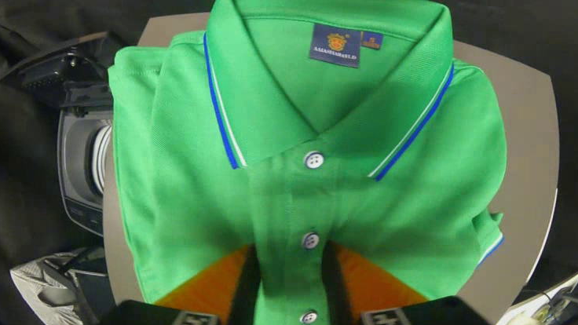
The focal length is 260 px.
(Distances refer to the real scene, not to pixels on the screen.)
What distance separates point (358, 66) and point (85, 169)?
21.50 inches

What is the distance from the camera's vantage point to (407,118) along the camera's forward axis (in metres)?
0.163

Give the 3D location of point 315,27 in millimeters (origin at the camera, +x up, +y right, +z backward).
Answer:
(114, 19, -164)

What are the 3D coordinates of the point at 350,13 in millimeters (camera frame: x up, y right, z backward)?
(129, 47, -161)

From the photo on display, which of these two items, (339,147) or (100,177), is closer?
(339,147)

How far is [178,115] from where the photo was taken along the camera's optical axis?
179mm

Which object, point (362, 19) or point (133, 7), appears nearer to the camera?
point (362, 19)

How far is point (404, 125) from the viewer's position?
0.163 meters

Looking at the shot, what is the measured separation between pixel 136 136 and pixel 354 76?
0.180 m

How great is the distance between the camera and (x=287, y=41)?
0.163m

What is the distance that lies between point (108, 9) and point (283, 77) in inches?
32.58

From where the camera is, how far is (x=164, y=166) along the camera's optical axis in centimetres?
17.2

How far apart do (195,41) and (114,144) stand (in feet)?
0.398

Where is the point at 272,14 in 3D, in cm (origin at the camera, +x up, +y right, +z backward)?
(12.6, -1.2, -16.2)

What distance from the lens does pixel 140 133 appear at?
18.5 cm

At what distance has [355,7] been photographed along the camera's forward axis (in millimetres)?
159

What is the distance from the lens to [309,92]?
0.164 metres

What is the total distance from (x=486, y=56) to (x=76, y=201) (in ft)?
2.402

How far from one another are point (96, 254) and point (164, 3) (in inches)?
61.12

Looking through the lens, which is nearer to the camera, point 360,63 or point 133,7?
point 360,63

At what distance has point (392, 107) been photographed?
6.29 inches
